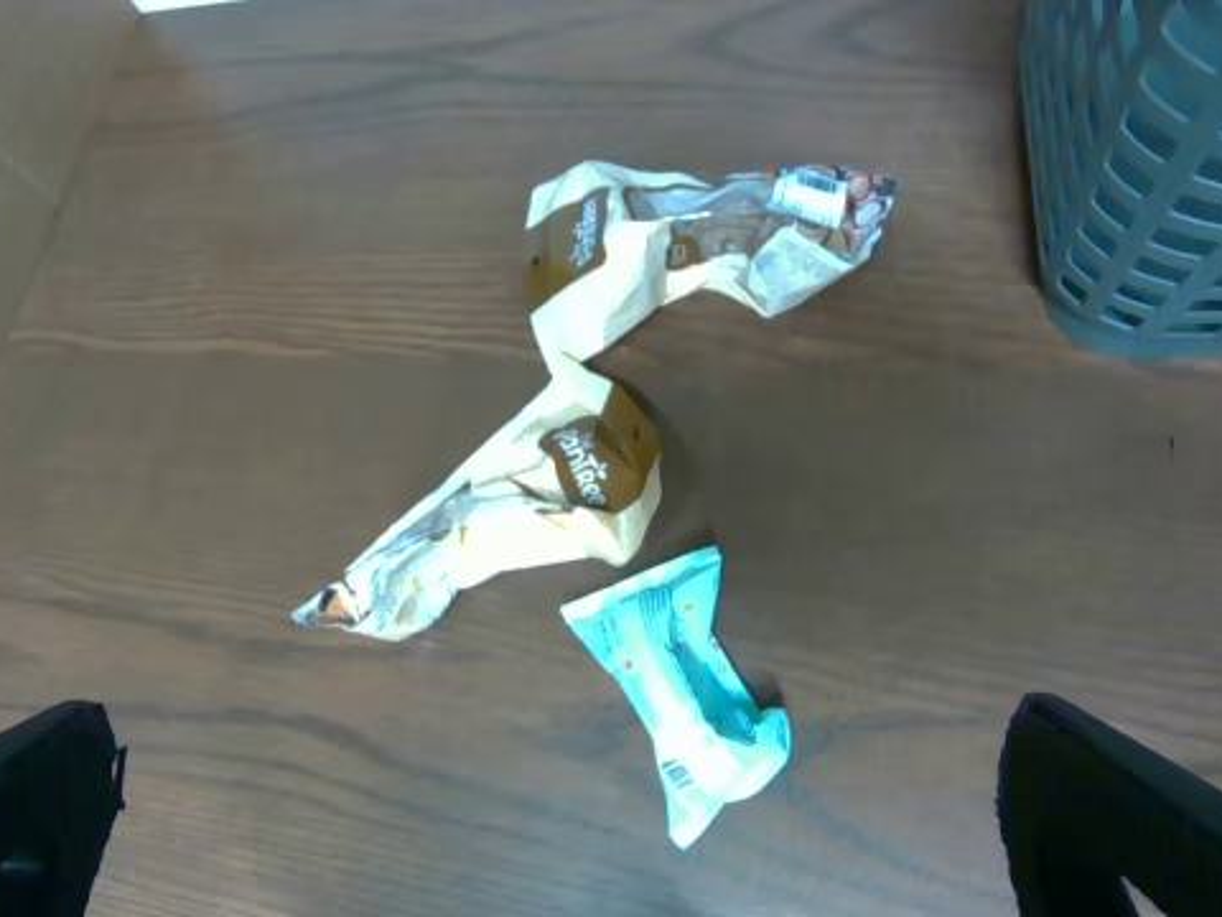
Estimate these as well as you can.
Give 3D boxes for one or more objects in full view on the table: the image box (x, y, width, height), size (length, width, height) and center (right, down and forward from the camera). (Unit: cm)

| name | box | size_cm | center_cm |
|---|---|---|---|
| light blue wrapper | [560, 548, 232, 300] | [12.3, 7.9, 5.1] | [3.5, 11.2, 40.6] |
| white brown wrapper | [293, 359, 366, 280] | [20.5, 11.0, 6.4] | [-5.3, 4.3, 44.0] |
| white brown wrapper | [524, 160, 372, 202] | [21.2, 13.1, 6.0] | [5.3, -13.7, 49.4] |

